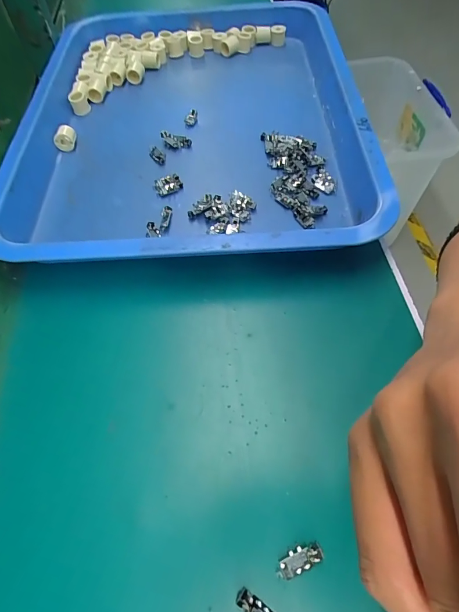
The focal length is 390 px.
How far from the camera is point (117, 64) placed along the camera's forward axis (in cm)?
48.2

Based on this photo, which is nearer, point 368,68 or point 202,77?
point 202,77

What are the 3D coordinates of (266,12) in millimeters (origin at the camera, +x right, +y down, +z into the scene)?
(50, -399, 525)

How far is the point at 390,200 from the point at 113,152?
28.8 cm

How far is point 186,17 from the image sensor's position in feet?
1.72

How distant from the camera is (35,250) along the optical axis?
0.962 ft

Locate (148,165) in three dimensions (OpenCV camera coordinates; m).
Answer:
(-0.082, -0.142, 0.392)

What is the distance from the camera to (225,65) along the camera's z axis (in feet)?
1.67

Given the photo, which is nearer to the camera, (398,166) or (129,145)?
(129,145)

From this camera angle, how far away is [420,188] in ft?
3.59

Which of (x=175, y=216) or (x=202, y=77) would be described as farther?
(x=202, y=77)

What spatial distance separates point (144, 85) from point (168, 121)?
101 mm

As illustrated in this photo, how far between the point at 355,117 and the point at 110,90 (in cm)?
30.3

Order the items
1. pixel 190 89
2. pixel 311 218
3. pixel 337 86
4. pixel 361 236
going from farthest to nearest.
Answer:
pixel 190 89 > pixel 337 86 > pixel 311 218 > pixel 361 236

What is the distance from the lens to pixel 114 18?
0.52 metres

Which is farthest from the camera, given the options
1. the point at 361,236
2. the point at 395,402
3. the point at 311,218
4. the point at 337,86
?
the point at 337,86

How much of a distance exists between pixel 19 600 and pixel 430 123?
1.28m

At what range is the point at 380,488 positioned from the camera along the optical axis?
0.383 ft

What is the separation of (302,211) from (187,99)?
0.23 metres

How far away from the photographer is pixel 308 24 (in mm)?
505

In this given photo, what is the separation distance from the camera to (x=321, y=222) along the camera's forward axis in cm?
34.3

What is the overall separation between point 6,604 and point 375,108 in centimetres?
146.5

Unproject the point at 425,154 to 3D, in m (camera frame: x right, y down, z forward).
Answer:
(0.484, -0.375, 0.956)
